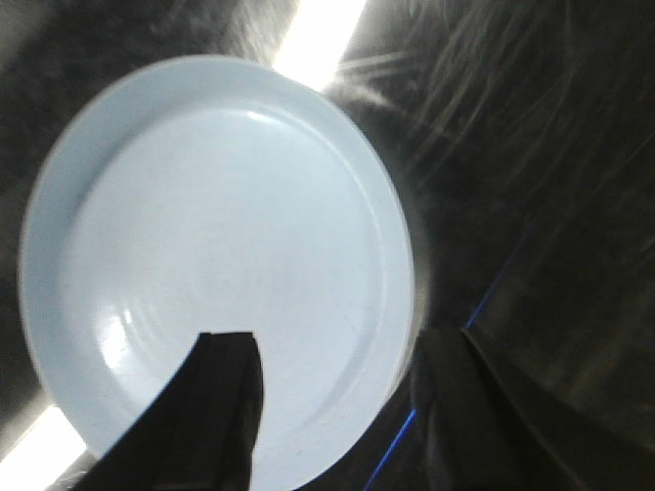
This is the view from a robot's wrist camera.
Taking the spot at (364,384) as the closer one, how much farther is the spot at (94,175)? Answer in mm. 40
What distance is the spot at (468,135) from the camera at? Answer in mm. 198
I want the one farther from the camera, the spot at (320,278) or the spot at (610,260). spot at (320,278)
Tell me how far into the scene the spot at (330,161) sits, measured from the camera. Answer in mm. 207
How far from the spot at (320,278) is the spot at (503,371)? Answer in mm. 122
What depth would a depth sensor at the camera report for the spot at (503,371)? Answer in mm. 90
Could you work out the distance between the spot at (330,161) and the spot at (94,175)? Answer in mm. 112
